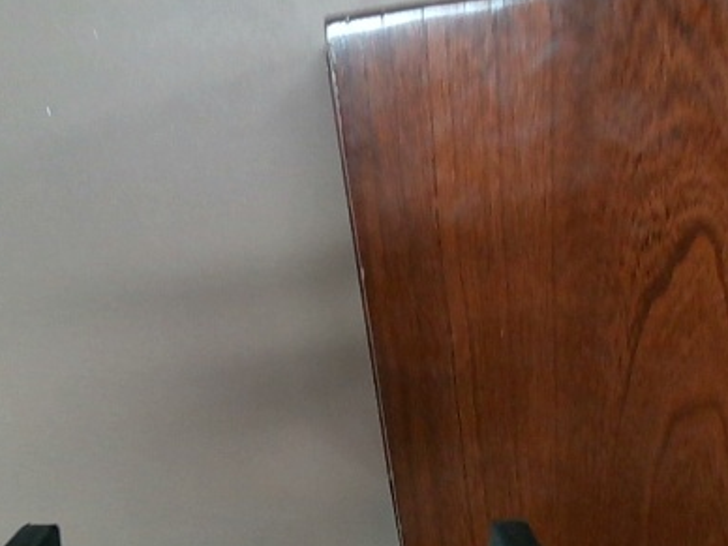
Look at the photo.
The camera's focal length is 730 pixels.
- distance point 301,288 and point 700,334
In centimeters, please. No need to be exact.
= 29
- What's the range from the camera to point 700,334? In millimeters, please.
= 355
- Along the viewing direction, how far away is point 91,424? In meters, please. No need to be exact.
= 0.57
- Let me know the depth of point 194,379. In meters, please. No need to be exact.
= 0.56
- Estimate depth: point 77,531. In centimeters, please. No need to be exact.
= 59
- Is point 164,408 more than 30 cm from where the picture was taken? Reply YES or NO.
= YES
